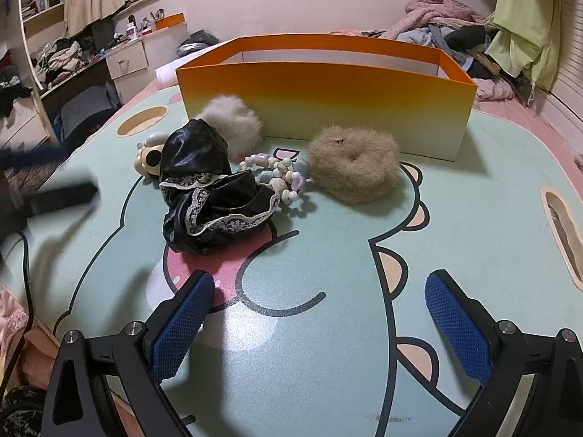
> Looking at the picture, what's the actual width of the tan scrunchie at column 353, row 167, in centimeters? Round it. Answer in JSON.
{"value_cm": 6}
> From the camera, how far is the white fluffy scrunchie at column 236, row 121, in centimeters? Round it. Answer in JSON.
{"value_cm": 19}
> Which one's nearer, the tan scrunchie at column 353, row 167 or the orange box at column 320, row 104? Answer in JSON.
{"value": "tan scrunchie"}
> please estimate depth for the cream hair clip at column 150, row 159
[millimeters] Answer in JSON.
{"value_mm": 171}
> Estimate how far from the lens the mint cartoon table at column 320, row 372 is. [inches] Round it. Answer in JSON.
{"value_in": 4}
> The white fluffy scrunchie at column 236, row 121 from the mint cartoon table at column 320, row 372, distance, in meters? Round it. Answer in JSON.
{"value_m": 0.18}
